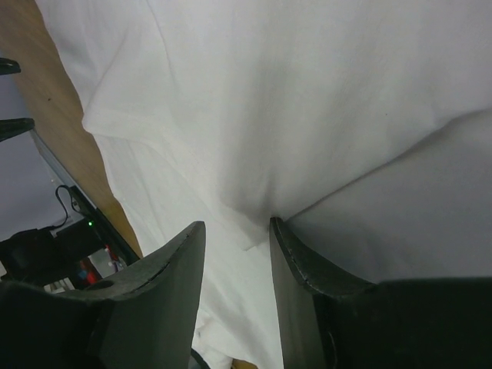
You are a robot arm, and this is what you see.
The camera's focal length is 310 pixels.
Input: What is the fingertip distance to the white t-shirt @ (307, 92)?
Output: 75 mm.
